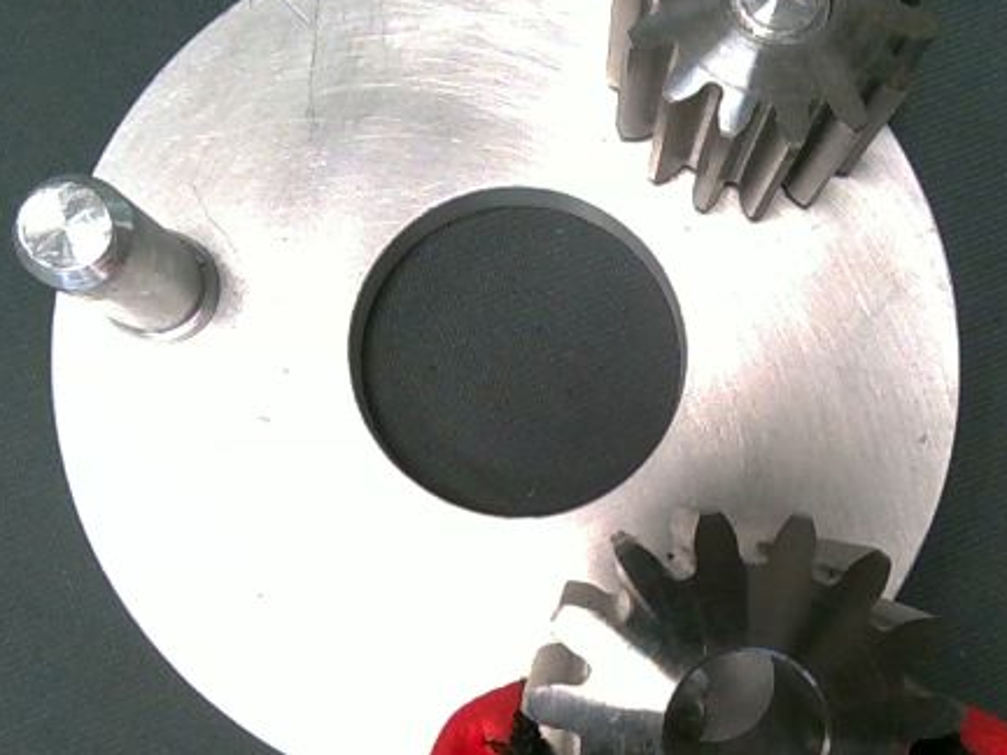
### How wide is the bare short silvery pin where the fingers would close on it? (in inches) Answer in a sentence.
The span of the bare short silvery pin from edge to edge is 0.5 inches.

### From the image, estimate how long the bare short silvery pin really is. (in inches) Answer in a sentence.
Along its longest axis, the bare short silvery pin measures 1.0 inches.

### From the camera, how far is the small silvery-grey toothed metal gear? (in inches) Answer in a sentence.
From the viewpoint of this photo, the small silvery-grey toothed metal gear is 3.3 inches away.

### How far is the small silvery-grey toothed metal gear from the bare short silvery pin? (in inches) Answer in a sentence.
The distance from the small silvery-grey toothed metal gear to the bare short silvery pin is 3.7 inches.

